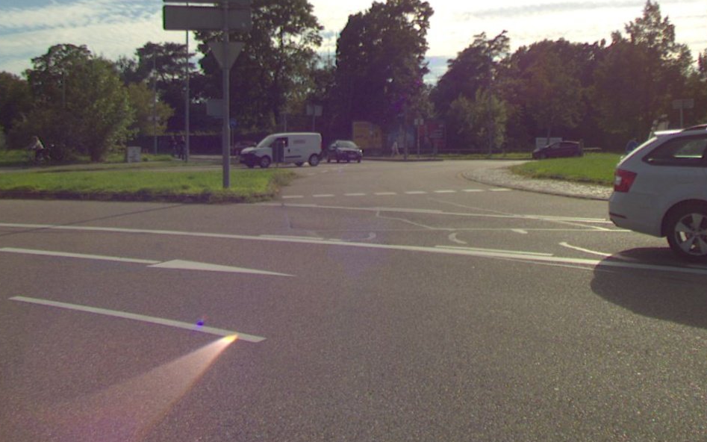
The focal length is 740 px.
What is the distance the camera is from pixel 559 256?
876 cm

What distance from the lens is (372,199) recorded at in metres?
16.7

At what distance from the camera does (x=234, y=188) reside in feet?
59.9

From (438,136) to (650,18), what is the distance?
24.3 m

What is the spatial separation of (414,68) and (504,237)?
65.7 meters

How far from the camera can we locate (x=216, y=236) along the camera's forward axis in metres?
11.4

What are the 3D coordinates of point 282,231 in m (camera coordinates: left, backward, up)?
(1.09, -11.62, -0.15)

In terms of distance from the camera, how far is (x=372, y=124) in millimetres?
72123

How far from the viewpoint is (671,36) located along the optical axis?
61.7m

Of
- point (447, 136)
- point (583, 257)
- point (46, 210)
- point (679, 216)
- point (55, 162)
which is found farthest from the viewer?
point (447, 136)

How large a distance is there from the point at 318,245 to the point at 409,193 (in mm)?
8877

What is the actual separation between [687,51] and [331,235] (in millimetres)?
62263

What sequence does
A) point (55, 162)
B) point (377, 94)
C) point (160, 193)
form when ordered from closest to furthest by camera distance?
point (160, 193) < point (55, 162) < point (377, 94)

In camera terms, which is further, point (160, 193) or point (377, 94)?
point (377, 94)

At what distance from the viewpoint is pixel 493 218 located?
12674 mm

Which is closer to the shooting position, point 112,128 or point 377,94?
point 112,128

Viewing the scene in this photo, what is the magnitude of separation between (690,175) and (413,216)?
5717 millimetres

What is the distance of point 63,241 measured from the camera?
11270 mm

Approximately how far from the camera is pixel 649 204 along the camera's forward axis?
829 centimetres

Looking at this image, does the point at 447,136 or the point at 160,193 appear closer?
the point at 160,193

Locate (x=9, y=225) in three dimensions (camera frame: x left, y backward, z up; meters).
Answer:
(6.06, -13.28, -0.07)

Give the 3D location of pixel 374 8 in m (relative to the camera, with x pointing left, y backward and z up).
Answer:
(-2.19, -76.22, 21.57)

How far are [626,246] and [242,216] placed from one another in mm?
7420
